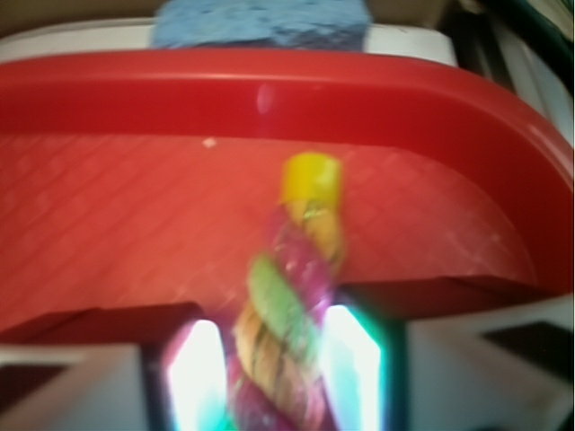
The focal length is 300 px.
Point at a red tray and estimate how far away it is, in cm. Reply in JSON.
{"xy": [124, 211], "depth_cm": 7.8}
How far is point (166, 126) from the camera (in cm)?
8.3
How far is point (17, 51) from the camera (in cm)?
11.3
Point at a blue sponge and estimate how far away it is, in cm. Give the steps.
Location: (312, 24)
Edge pixels: (157, 22), (368, 25)
Apparent size = √((368 - 157)² + (25 - 22)²) = 211 px
Physical size ≈ 6.4 cm
Depth = focal length × physical size / apparent size = 300 × 6.4 / 211 = 9.1 cm
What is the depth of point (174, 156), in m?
0.083
